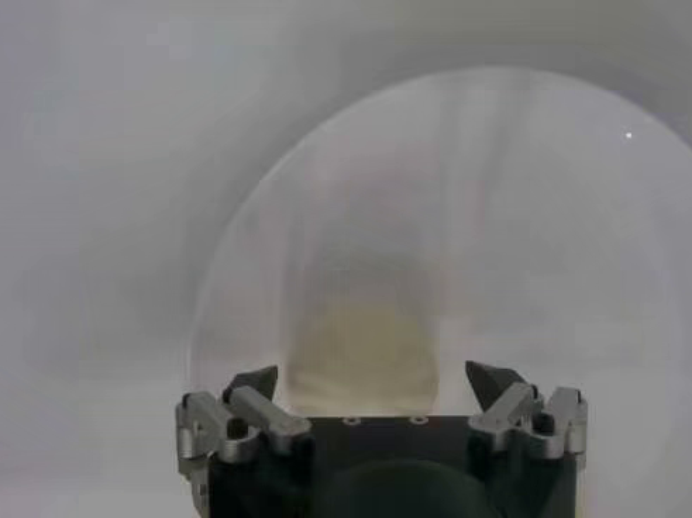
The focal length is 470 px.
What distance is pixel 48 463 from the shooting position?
0.784ft

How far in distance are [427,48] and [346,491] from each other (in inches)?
8.48

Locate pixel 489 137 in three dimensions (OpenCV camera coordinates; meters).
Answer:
(0.072, -0.061, 0.232)

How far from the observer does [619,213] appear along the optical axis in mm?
247

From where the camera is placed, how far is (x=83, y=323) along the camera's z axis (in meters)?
0.237

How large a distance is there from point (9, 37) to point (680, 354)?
1.275ft

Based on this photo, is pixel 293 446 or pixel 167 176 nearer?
pixel 293 446

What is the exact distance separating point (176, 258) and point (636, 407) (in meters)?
0.269

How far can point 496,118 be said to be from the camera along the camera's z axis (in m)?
0.230

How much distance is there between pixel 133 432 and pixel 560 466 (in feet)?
0.679

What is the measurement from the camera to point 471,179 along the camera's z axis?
0.238 m

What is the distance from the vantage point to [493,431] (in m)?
0.146

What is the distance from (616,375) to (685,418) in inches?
1.95

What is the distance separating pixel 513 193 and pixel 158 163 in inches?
7.18

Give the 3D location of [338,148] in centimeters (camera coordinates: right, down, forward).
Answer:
(-0.3, -5.3, 22.3)

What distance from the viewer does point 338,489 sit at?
0.419 feet

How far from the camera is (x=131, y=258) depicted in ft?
0.778

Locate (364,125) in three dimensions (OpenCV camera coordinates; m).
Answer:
(0.009, -0.063, 0.222)

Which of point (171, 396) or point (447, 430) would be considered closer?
point (447, 430)

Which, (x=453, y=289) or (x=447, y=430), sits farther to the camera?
(x=453, y=289)

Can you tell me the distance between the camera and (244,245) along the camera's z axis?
223 millimetres
